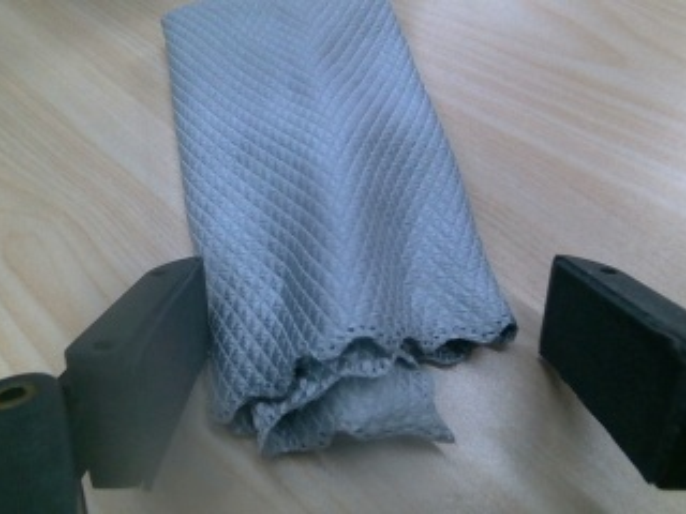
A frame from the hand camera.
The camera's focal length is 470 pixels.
the surface at (172,258) depth (from camera): 11.8 cm.
the cloth at (331,193) camera range: 10.6 cm.
the surface at (279,24)/the surface at (37,326) farther from lens: The surface at (279,24).
